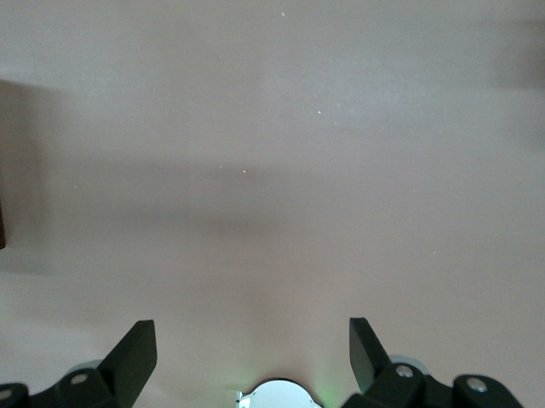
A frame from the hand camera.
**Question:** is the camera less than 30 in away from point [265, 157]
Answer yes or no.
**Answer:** Yes.

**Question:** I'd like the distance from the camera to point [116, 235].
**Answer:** Approximately 26.3 in.

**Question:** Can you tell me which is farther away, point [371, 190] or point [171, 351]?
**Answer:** Point [171, 351].

